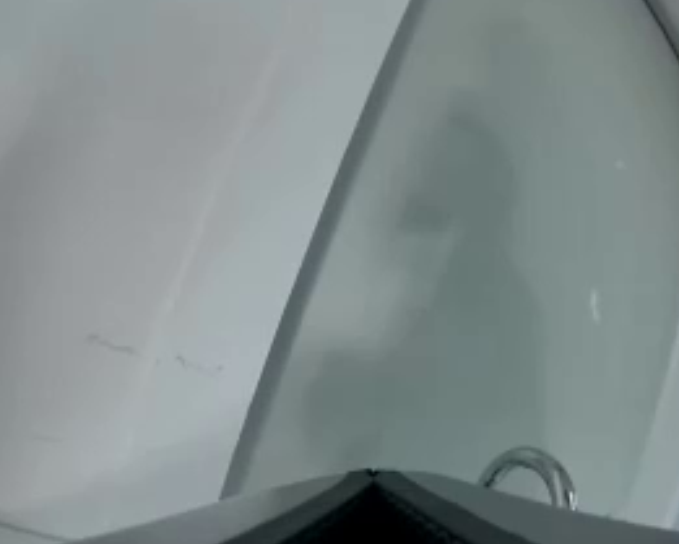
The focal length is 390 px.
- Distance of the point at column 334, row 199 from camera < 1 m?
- yes
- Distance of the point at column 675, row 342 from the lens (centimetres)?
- 117.9 cm
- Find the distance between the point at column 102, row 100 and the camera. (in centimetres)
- 28.8 cm
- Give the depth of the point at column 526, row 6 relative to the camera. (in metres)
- 0.728 m
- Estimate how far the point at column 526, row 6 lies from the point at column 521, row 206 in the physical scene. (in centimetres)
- 47.1 cm
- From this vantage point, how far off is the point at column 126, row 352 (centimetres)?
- 30.2 cm
